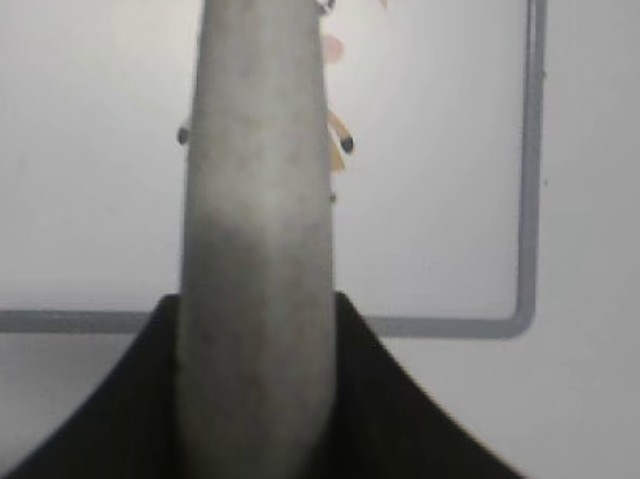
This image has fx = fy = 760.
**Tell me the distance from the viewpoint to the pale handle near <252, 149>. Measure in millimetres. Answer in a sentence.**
Seen from the camera, the pale handle near <252, 149> lies at a depth of 77 millimetres.

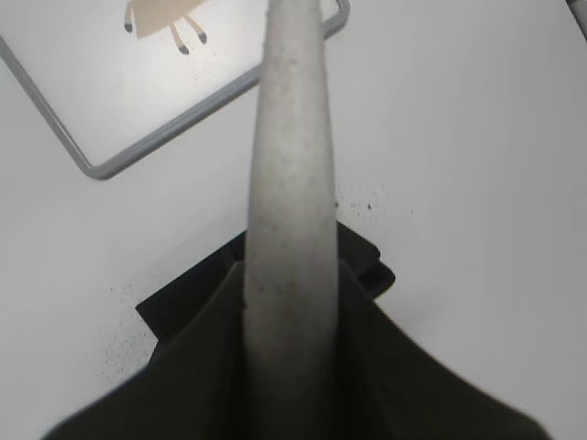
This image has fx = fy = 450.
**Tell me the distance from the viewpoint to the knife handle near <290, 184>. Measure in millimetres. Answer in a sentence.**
Seen from the camera, the knife handle near <290, 184> lies at a depth of 78 millimetres.

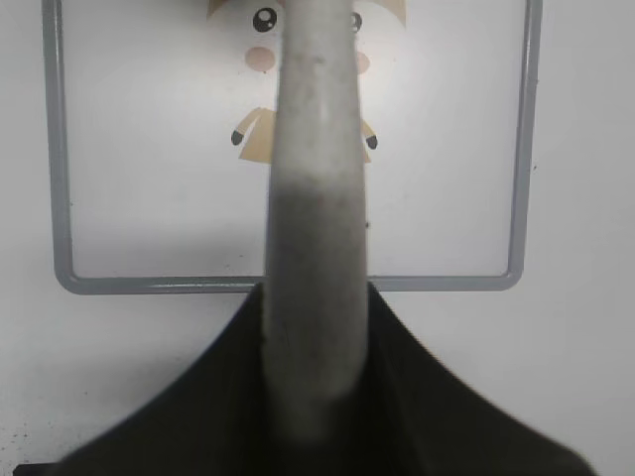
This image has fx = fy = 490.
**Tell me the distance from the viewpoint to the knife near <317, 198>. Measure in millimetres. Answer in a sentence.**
Seen from the camera, the knife near <317, 198> lies at a depth of 78 millimetres.

